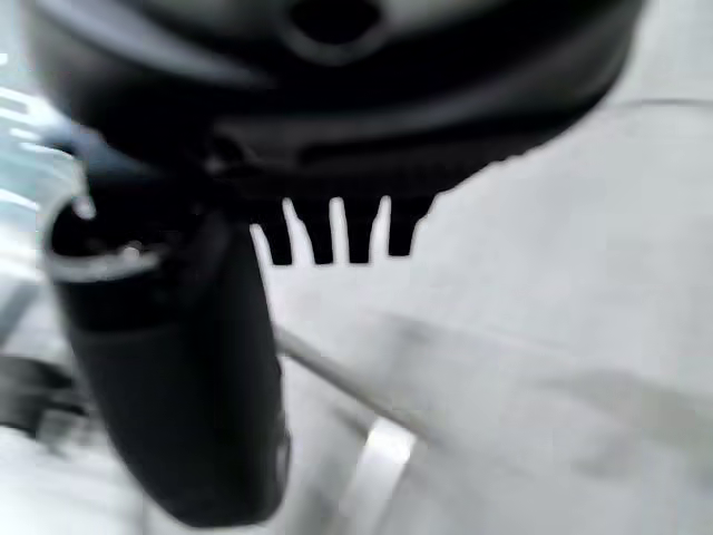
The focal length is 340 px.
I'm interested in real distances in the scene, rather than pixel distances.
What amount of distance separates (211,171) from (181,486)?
8.9 cm

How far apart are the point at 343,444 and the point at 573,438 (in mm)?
583

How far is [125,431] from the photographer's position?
0.251 ft

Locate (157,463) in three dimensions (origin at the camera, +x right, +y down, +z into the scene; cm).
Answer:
(-4.8, 4.5, 8.2)

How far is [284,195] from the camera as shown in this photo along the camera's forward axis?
0.075m

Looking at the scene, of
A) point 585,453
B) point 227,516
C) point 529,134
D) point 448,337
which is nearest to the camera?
point 529,134

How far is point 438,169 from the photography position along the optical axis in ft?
0.219

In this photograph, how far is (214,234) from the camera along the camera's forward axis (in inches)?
2.68

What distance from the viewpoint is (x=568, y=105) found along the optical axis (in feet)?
0.200

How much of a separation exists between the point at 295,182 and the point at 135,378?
5.3 centimetres

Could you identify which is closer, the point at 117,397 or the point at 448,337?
the point at 117,397

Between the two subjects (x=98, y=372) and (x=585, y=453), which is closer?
(x=98, y=372)

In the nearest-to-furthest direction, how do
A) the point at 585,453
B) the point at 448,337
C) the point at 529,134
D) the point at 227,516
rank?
the point at 529,134, the point at 227,516, the point at 585,453, the point at 448,337

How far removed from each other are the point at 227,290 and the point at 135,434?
1.57 inches

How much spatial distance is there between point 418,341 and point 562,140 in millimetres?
641

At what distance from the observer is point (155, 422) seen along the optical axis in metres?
0.077

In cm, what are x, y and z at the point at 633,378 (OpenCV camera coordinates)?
(45.6, 16.4, 54.8)

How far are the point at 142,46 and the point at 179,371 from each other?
2.34 inches

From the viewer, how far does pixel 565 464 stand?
0.562m

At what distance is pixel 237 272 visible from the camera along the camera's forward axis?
3.04 inches

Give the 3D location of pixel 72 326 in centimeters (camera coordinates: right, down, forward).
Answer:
(-5.2, 0.9, 6.2)

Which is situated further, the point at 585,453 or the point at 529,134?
the point at 585,453

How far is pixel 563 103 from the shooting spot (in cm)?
6.0
